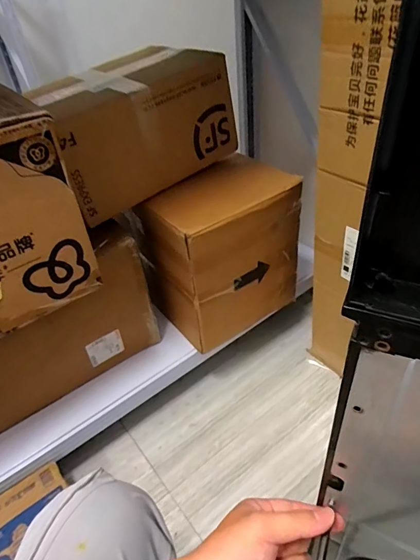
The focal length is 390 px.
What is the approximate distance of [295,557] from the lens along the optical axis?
32.2cm

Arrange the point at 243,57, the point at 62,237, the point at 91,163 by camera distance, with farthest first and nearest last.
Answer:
1. the point at 243,57
2. the point at 91,163
3. the point at 62,237

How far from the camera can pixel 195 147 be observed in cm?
84.7

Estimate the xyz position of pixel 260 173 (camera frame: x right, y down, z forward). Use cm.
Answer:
(11.2, -23.5, 86.6)

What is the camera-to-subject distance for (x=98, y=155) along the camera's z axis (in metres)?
0.731

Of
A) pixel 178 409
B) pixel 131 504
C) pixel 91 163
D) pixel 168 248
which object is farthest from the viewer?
pixel 178 409

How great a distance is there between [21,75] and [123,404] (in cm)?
203.7

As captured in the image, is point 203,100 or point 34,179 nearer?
point 34,179

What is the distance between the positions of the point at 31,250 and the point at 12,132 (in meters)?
0.170

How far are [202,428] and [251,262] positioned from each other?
1.421ft

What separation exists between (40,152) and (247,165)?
49.8cm

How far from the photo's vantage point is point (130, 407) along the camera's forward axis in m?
0.920

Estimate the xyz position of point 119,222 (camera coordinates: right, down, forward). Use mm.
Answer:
(-192, -121, 827)

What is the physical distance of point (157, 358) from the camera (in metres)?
0.965

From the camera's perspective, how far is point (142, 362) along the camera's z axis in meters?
0.961

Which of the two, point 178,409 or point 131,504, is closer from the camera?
point 131,504

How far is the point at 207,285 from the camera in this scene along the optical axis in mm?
840

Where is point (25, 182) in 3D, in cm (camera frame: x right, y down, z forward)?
(-25.4, -13.3, 53.9)

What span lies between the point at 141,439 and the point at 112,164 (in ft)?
2.108

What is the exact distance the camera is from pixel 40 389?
862mm

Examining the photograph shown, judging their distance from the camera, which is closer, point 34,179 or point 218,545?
point 218,545

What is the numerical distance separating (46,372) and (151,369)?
23.3cm

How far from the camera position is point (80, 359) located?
0.876 m
